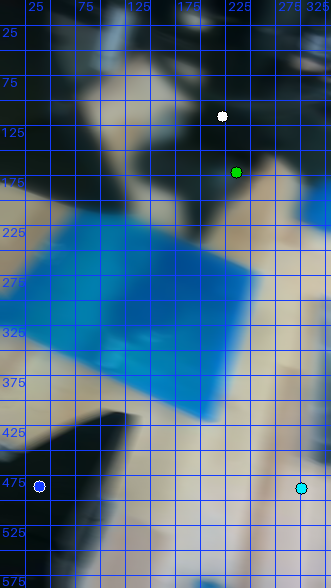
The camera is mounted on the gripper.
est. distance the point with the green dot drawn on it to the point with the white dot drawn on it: 4.8 cm
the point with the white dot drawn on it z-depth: 19.0 cm
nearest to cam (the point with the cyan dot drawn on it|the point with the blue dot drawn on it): The point with the blue dot drawn on it
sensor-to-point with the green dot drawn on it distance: 17.1 cm
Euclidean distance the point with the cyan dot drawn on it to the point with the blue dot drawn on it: 18.9 cm
